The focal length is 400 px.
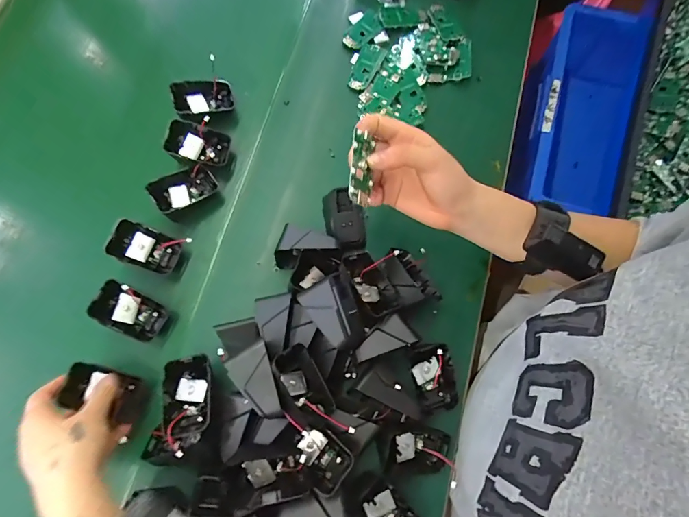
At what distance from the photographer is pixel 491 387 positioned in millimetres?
367

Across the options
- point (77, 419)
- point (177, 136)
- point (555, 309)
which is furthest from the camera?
point (177, 136)

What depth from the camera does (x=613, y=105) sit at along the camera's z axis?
865 millimetres

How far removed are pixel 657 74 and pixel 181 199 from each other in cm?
71.8

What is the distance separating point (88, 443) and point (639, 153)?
2.439ft

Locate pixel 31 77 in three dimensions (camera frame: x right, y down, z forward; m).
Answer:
(-0.609, -0.352, 0.772)

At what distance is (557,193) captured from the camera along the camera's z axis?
3.416 feet

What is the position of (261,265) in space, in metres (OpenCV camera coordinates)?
(-0.091, 0.008, 0.437)

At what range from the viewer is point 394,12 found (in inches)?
20.46

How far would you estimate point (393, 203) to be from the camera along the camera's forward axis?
39.1cm

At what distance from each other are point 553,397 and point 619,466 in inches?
2.38

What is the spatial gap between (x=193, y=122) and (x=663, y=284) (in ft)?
1.50

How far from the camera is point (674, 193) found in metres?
0.55

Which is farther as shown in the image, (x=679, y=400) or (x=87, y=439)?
(x=87, y=439)

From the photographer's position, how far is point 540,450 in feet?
0.81

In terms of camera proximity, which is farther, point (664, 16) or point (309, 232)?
point (664, 16)

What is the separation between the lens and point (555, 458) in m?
0.23

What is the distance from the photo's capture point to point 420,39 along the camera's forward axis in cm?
50.8

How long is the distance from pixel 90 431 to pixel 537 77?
0.89 m

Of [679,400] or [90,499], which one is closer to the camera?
[679,400]

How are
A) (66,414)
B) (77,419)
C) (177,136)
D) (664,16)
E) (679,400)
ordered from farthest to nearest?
1. (664,16)
2. (177,136)
3. (66,414)
4. (77,419)
5. (679,400)

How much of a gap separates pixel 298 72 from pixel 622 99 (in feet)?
2.48

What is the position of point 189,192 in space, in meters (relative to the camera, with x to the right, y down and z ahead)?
(-0.177, -0.075, 0.451)
